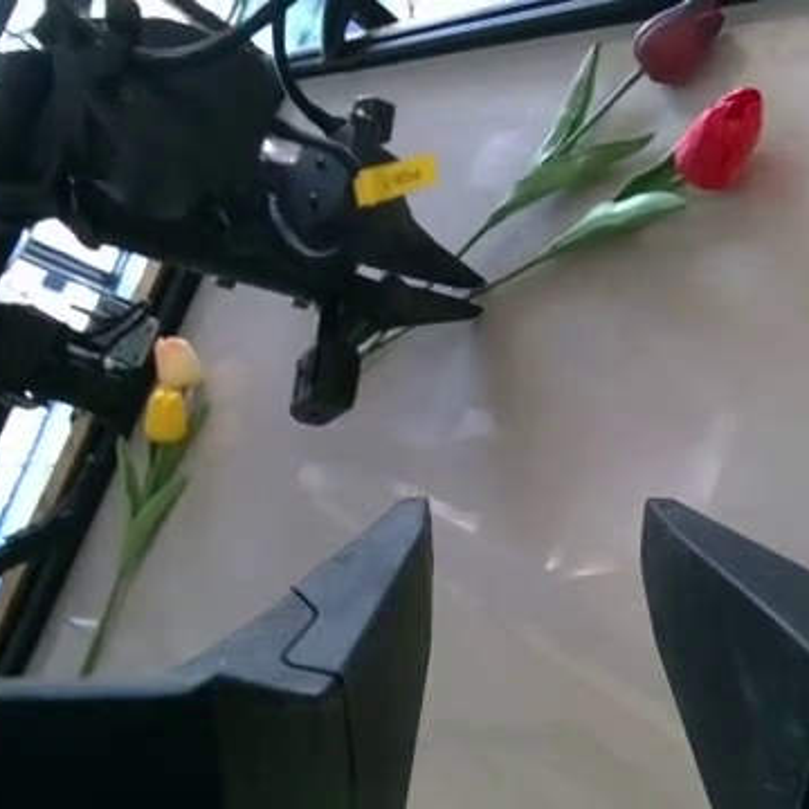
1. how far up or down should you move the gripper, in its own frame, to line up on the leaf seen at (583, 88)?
8.0 centimeters up
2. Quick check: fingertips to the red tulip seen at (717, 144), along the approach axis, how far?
approximately 24.3 centimeters
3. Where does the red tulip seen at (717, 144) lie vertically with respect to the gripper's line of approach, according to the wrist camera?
5.1 centimeters up
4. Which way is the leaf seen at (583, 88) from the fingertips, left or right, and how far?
4.7 centimeters to the right
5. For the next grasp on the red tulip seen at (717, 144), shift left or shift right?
right
